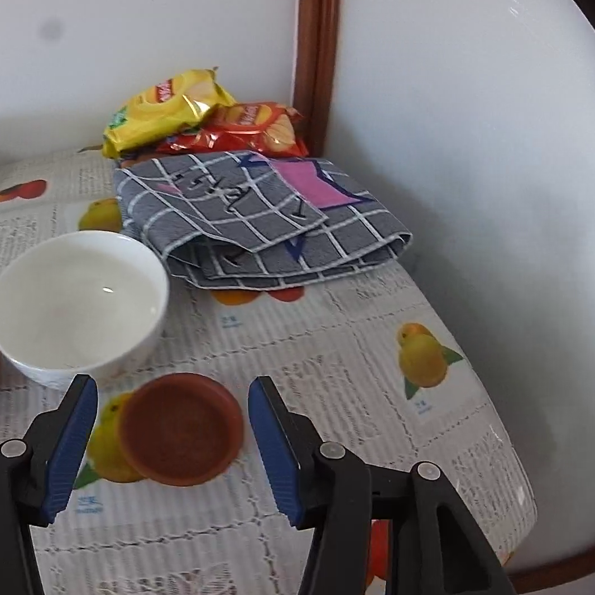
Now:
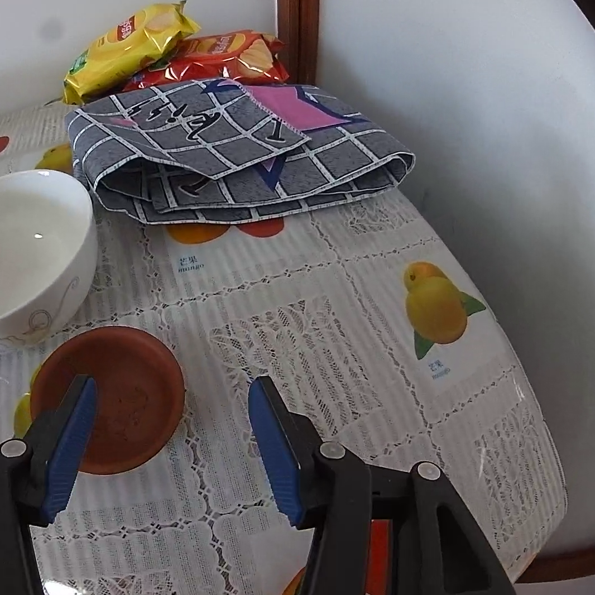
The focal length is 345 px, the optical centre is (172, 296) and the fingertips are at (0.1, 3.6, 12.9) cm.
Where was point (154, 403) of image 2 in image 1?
[214, 433]
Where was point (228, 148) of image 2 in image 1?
[260, 222]
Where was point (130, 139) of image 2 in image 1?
[183, 210]
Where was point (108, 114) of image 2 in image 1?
[154, 178]
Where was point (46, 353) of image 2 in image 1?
[123, 392]
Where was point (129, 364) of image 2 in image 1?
[191, 402]
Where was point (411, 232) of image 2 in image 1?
[404, 297]
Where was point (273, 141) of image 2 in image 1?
[296, 218]
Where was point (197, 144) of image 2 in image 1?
[235, 217]
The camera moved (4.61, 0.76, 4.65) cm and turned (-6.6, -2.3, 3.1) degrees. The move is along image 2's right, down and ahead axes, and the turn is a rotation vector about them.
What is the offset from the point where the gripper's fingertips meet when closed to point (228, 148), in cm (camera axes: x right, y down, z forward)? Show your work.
Match in image 1: (260, 222)
Lens distortion: noticeable, but triangulation still works here
With the camera's turn undone = (260, 222) rotated by (6.6, 2.3, -3.1) degrees = (273, 173)
Parallax in x = 273 − 228 = 45 px
Pixels from centre = 273 − 172 = 101 px
Depth = (focal length × move right − pixels from centre × move ahead) ÷ parallax = (345 × 4.61 − 101 × 4.65) ÷ 45 = (1590.45 − 469.65) ÷ 45 = 1120.8 ÷ 45 = 24.9 cm
Right of the camera ≈ 4.3 cm
Down from the camera ≈ -11.6 cm
From the fingertips = (right, down, depth) − fingertips = (4.3, -11.6, 24.9) − (0.1, 3.6, 12.9) = (4.2, -15.2, 12.0) cm
Between the fingers? no
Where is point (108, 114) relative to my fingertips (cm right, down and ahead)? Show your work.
Match in image 1: (154, 178)
Lens distortion: too large to triangulate
Depth by eye ≈ 28.1 cm
Right of the camera ≈ -6.0 cm
Down from the camera ≈ -16.8 cm
From the fingertips = (right, down, depth) − fingertips = (-6.0, -16.8, 28.1) − (0.1, 3.6, 12.9) = (-6.1, -20.4, 15.2) cm
Between the fingers? no
